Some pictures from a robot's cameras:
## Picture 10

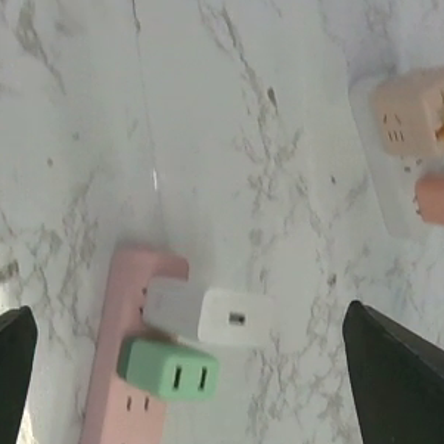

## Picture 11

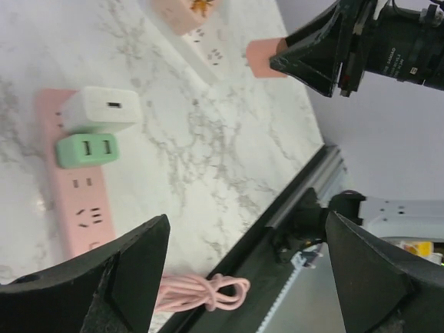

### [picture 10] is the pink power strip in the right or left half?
Left.

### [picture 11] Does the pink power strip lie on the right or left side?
Left.

